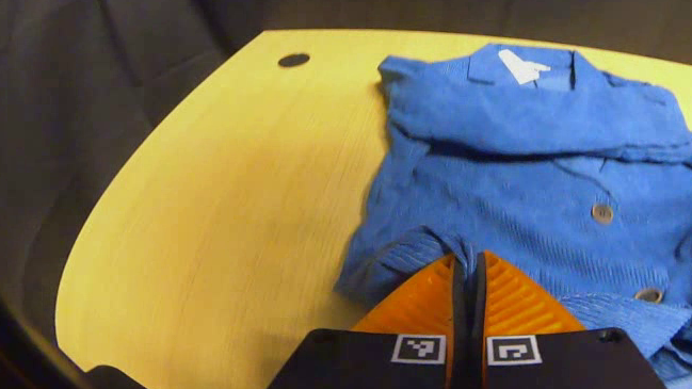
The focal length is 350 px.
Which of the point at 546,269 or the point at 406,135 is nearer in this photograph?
the point at 546,269

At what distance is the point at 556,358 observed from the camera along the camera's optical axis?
6.2 centimetres

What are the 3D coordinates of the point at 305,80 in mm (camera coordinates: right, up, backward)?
(-66, 180, -467)

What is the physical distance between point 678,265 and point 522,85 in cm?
35.1

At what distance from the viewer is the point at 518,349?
0.069 meters

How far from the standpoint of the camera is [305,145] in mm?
365

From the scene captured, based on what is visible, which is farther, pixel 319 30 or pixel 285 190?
pixel 319 30

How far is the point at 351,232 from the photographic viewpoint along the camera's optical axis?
281mm

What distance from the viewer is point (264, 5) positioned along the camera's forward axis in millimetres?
589

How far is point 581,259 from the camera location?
0.201 meters

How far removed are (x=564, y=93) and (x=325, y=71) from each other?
33.6 cm

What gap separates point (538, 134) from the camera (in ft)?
0.882

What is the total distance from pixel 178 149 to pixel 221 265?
0.203 meters

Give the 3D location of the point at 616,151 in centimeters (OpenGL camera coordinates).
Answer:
(25.2, 3.8, -24.5)

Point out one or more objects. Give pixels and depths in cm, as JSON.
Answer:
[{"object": "pale wooden table", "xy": [234, 194], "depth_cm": 33.2}, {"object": "small white tag", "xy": [521, 67], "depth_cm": 42.3}, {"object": "blue buttoned garment", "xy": [533, 173], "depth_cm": 27.0}]

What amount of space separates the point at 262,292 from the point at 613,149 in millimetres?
344

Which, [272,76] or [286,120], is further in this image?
[272,76]

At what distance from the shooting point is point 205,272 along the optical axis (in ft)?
0.909
